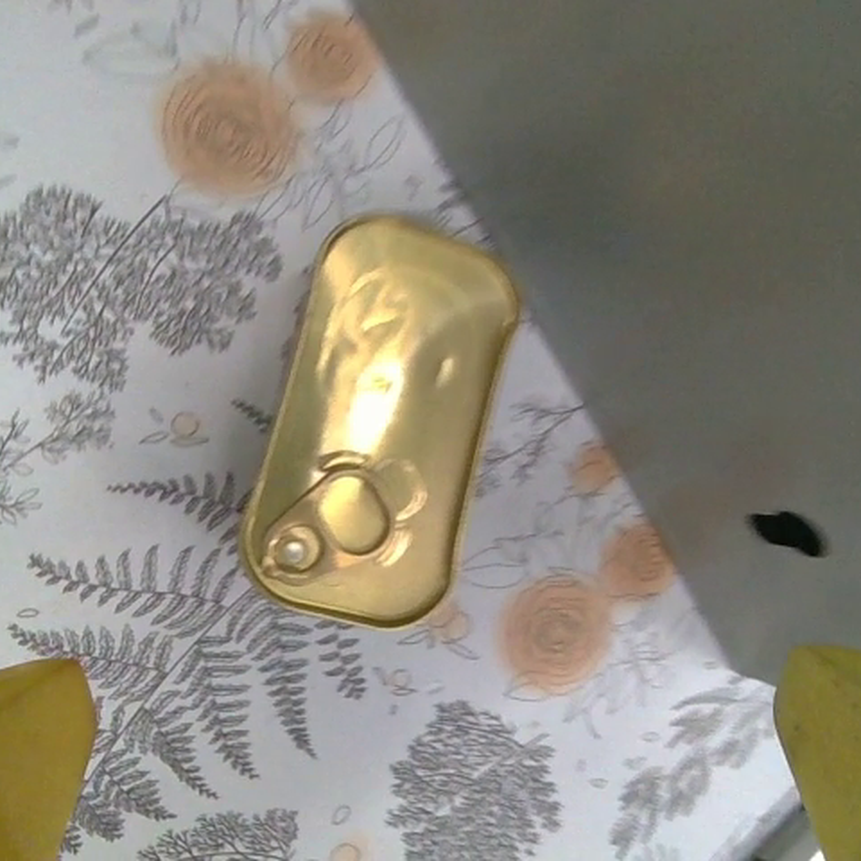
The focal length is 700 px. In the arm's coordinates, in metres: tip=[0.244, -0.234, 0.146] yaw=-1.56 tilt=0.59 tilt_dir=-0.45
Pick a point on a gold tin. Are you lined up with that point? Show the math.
Gold tin: pixel (352, 524)
Where the gripper would land: (337, 597)
Offset right in the image ≈ 0.004 m
Offset up in the image ≈ 0.018 m
Image right, in the arm's axes = (cos(yaw), sin(yaw)) = (cos(-1.56), sin(-1.56)) = (0.011, -1.000)
Image up, in the arm's axes = (-sin(yaw), cos(yaw)) = (1.000, 0.011)
Move = offset right * image right + offset up * image up = 0.004 * (0.011, -1.000) + 0.018 * (1.000, 0.011) = (0.018, -0.004) m
Goal = tip + move = (0.244, -0.234) + (0.018, -0.004) = (0.262, -0.238) m
Distance to move = sqrt(0.018^2 + (-0.004)^2) = 0.018 m
Lined up (within 0.02 m)? 0.018 < 0.02, so yes
